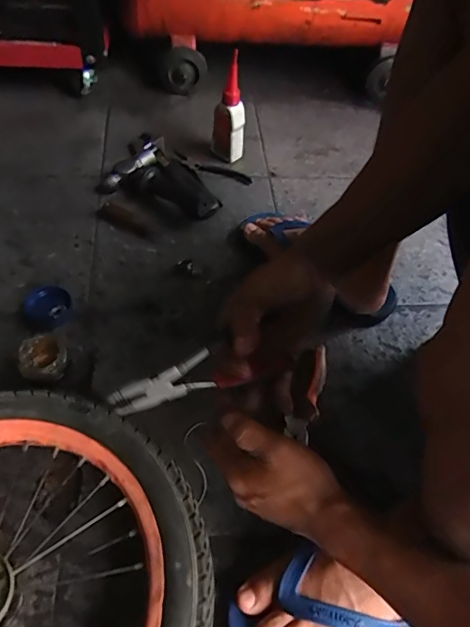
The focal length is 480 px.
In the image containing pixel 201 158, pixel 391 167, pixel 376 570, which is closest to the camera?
pixel 376 570

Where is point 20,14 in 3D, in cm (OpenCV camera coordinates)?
(-44.3, -61.9, 98.7)

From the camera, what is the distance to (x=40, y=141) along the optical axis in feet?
2.888

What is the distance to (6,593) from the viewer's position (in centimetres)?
39.8

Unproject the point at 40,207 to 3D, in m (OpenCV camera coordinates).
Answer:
(-0.315, -0.172, 0.775)

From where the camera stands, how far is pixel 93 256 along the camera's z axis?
71.9 cm

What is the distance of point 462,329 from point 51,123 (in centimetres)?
90.8

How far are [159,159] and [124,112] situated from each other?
0.599 feet

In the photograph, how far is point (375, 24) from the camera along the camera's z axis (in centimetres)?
91.3

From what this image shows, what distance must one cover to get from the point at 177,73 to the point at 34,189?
384 millimetres

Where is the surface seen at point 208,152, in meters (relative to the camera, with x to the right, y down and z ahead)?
(-0.049, -0.295, 0.872)

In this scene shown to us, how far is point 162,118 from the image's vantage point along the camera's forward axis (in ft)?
3.117

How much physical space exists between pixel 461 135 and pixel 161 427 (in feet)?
1.428

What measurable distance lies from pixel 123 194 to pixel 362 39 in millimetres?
575

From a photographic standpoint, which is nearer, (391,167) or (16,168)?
(391,167)

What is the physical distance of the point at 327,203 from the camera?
83.7 cm

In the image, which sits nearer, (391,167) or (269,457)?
(269,457)

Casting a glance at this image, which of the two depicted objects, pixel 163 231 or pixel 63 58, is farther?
pixel 63 58

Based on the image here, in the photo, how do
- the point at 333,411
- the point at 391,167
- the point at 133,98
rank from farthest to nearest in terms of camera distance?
1. the point at 133,98
2. the point at 333,411
3. the point at 391,167

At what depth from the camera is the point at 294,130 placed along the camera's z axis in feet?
3.071

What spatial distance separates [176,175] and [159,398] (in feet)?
1.615

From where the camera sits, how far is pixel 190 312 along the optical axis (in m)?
0.664

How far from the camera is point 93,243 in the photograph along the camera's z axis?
2.410 ft
